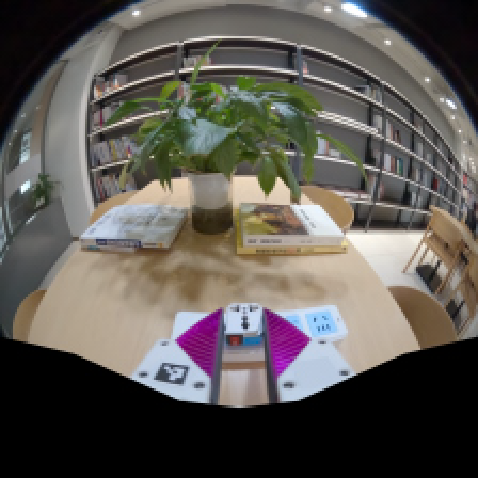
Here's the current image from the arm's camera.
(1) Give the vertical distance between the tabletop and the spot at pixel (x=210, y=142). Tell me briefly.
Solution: The spot at pixel (x=210, y=142) is 0.20 m above the tabletop.
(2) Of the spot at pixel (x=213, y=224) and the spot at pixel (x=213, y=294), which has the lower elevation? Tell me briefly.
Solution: The one that's lower is the spot at pixel (x=213, y=294).
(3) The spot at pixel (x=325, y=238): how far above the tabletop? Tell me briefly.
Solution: Relative to the tabletop, the height of the spot at pixel (x=325, y=238) is 0.04 m.
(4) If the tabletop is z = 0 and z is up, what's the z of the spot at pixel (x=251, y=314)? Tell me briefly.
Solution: Measured up from the tabletop, the spot at pixel (x=251, y=314) is at 0.06 m.
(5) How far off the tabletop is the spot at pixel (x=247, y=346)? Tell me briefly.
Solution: Measured up from the tabletop, the spot at pixel (x=247, y=346) is at 0.03 m.
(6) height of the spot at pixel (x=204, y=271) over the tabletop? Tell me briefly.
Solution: Relative to the tabletop, the height of the spot at pixel (x=204, y=271) is 0.00 m.
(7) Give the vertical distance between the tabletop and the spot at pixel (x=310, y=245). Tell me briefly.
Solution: Measured up from the tabletop, the spot at pixel (x=310, y=245) is at 0.02 m.
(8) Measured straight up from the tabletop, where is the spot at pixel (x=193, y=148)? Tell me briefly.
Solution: Relative to the tabletop, the height of the spot at pixel (x=193, y=148) is 0.19 m.
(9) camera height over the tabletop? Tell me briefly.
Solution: The camera is 0.21 m above the tabletop.
